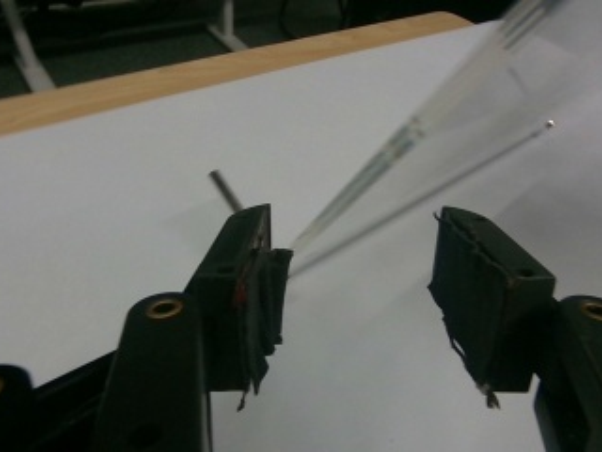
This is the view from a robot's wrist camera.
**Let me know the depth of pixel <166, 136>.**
303 millimeters.

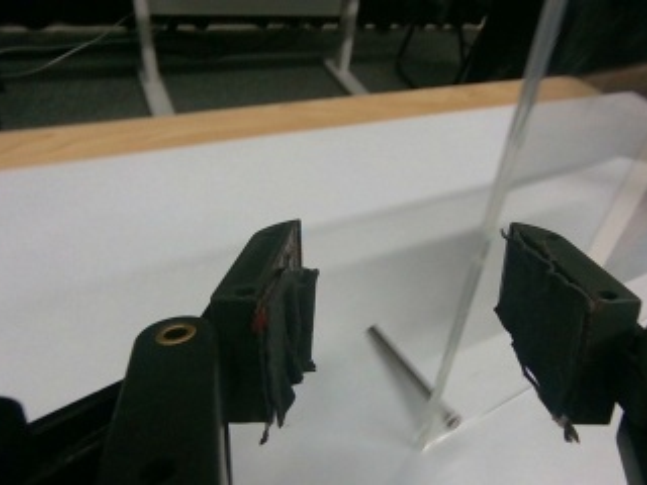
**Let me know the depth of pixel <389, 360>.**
238 millimeters.

